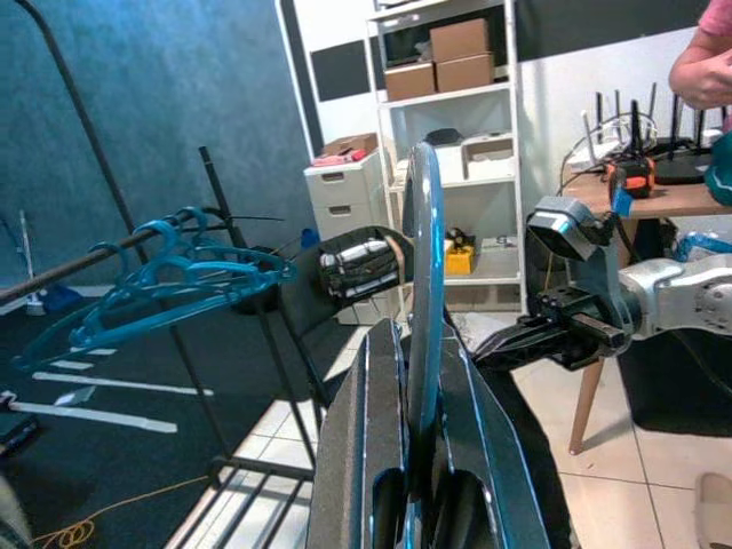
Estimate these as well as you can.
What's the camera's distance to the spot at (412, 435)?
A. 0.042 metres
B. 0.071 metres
B

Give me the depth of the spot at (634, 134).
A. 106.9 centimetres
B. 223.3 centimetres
A

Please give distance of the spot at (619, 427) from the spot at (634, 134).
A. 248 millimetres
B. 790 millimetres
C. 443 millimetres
B

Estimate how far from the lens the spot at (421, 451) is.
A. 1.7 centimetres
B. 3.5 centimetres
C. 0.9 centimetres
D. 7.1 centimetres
D

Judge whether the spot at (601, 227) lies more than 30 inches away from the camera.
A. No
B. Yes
A

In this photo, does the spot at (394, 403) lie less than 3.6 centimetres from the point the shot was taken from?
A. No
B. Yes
A

